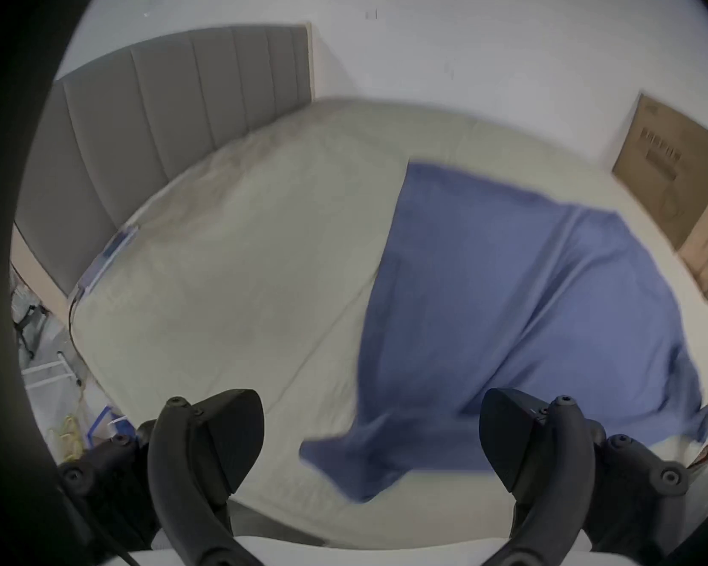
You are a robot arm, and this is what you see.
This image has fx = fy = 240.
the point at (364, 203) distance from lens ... 30.9 cm
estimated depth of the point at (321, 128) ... 52.7 cm
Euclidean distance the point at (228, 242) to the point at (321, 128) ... 43.1 cm
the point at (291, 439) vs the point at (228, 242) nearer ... The point at (291, 439)
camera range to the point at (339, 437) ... 14.8 cm
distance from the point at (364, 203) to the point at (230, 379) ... 25.6 cm
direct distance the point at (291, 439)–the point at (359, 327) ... 10.5 cm
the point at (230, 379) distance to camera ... 17.2 cm
